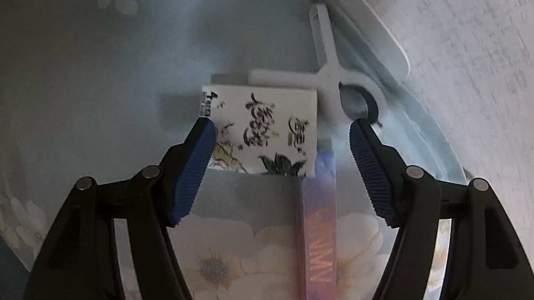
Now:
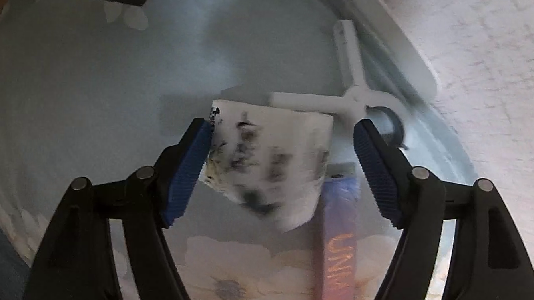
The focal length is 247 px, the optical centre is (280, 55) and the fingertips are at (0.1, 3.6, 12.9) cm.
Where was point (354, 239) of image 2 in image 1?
[333, 215]
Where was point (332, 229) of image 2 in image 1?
[310, 204]
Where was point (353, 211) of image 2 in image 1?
[331, 186]
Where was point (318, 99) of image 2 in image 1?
[293, 75]
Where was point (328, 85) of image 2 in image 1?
[304, 64]
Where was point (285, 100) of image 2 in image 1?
[262, 76]
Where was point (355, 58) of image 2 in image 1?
[329, 39]
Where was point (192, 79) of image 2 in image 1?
[178, 61]
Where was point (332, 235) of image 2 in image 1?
[311, 210]
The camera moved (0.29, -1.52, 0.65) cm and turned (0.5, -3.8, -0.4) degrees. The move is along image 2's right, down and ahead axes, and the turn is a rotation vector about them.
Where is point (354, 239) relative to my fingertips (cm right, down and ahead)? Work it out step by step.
In image 1: (333, 215)
Lens distortion: too large to triangulate
Depth ≈ 11.8 cm
Right of the camera ≈ 4.7 cm
Down from the camera ≈ 11.6 cm
Offset = (right, down, depth) - fingertips = (4.7, 11.6, 11.8) - (0.1, 3.6, 12.9) = (4.6, 8.0, -1.1) cm
Between the fingers? no
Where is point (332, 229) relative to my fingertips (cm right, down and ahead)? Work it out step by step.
In image 1: (310, 204)
Lens distortion: too large to triangulate
Depth ≈ 11.9 cm
Right of the camera ≈ 3.1 cm
Down from the camera ≈ 10.4 cm
Offset = (right, down, depth) - fingertips = (3.1, 10.4, 11.9) - (0.1, 3.6, 12.9) = (3.0, 6.8, -1.0) cm
Between the fingers? no
